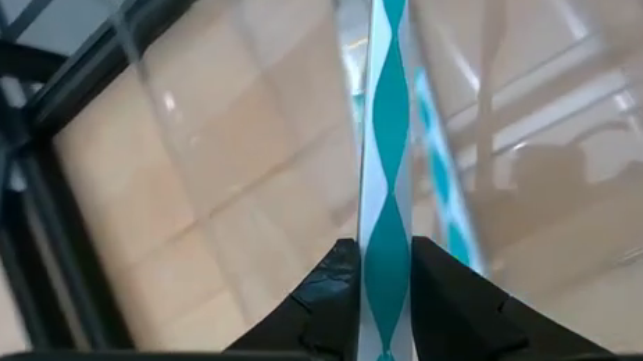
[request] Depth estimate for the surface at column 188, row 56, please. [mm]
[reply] 271
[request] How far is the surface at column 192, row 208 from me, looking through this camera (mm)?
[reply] 270
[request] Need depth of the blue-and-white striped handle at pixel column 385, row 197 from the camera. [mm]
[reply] 102
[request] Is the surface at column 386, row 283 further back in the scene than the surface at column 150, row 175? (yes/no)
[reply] no
